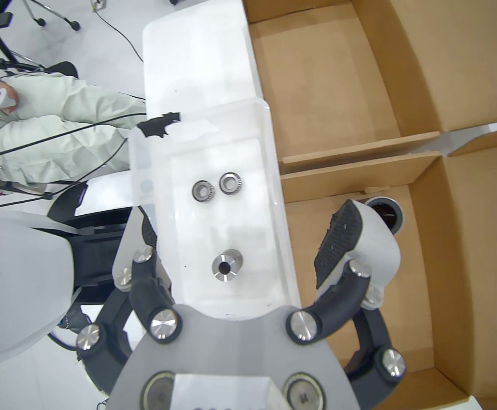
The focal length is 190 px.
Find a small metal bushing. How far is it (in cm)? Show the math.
Pixel: (230, 183)
Edges: (219, 183), (241, 183)
Size in the image = 241 − 219 = 22 px
True size ≈ 3.8 cm
Distance = focal length × true size / size in the image = 190 × 3.8 / 22 = 32.8 cm
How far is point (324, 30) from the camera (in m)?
0.32
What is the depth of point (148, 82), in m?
0.38
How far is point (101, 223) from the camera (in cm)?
70.9
